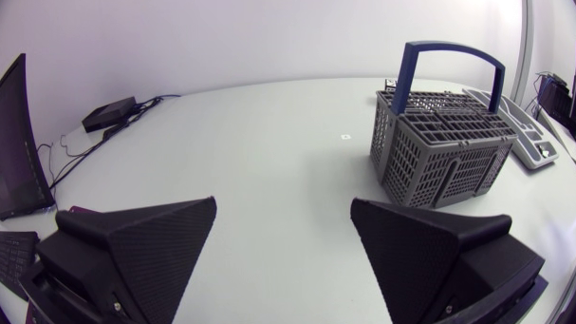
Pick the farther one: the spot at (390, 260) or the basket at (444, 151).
The farther one is the basket at (444, 151).
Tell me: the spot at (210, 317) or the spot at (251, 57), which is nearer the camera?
the spot at (210, 317)
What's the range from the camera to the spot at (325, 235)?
Somewhere near 25.3 cm.
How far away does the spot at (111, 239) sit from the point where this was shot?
Maybe 3.8 cm.
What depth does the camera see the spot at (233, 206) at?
29.8 cm from the camera.
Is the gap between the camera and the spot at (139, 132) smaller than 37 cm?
Nope
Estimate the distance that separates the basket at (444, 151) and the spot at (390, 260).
roughly 17.8 cm
